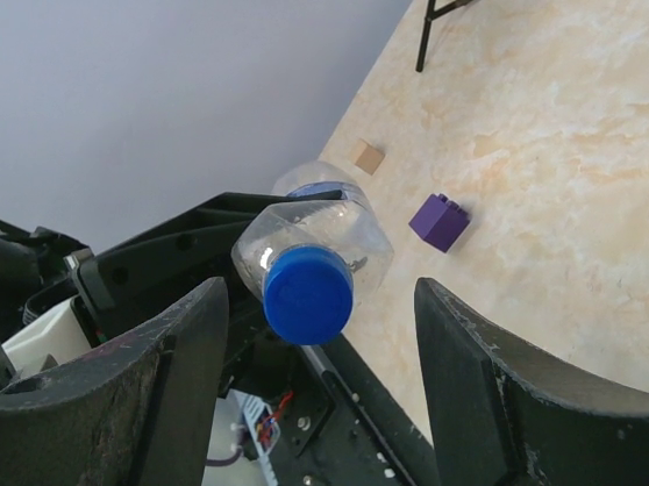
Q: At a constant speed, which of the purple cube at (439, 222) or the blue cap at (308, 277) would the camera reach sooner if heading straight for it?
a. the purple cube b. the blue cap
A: b. the blue cap
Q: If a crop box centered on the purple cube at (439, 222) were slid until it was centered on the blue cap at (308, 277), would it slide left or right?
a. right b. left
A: b. left
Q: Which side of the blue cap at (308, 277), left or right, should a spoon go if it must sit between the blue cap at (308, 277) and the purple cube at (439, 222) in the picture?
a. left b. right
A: b. right
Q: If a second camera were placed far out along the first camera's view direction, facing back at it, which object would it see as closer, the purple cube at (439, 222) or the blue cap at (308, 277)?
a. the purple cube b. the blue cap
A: a. the purple cube
